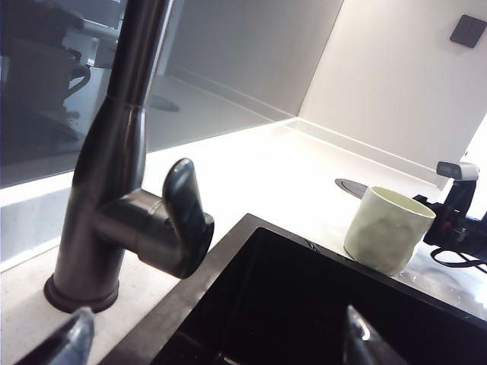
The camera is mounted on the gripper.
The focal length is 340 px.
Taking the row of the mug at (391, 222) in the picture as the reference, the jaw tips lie below it.
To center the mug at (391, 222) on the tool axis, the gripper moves 180 millimetres to the right and 169 millimetres down.
